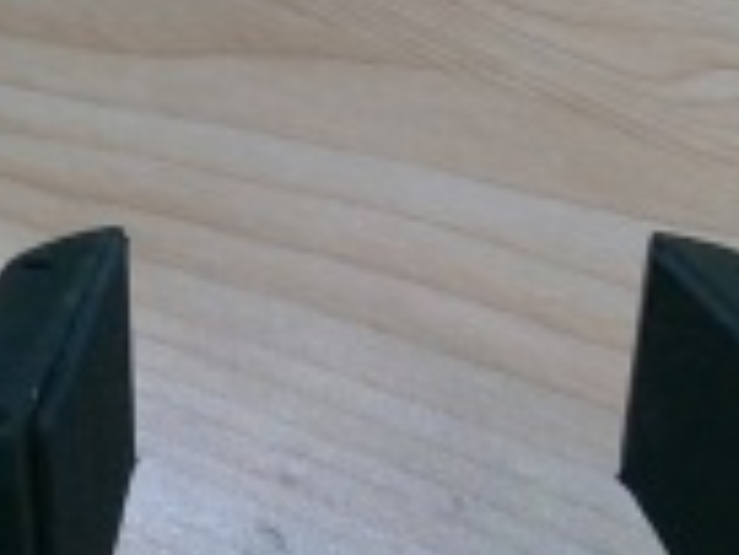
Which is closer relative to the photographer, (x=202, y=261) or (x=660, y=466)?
(x=660, y=466)

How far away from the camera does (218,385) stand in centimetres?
14.6

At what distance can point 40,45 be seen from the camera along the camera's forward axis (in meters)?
0.181

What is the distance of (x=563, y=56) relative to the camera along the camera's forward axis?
0.195 m

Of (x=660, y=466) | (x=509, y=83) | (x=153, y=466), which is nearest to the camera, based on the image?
(x=660, y=466)

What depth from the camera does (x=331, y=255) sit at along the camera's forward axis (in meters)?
0.161

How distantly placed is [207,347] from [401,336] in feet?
0.083

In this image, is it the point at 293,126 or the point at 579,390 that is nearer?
the point at 579,390

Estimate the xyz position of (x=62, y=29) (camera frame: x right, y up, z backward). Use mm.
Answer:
(-49, 40, -184)

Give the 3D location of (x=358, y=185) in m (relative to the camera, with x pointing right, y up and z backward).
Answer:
(-0.002, 0.013, -0.170)

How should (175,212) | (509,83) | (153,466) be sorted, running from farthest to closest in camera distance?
1. (509,83)
2. (175,212)
3. (153,466)

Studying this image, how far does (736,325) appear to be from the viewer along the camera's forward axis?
0.291 ft

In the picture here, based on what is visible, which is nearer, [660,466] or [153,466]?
[660,466]

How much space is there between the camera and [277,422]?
0.471ft

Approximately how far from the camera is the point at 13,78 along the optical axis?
17.6 cm

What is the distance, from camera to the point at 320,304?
0.156 m

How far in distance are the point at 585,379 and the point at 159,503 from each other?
57mm

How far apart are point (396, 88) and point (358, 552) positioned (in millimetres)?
80

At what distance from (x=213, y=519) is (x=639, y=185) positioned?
84 millimetres

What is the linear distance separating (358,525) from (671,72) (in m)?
0.100

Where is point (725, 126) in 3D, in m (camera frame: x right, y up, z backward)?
(0.056, 0.024, -0.189)

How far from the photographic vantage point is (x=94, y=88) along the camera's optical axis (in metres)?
0.176
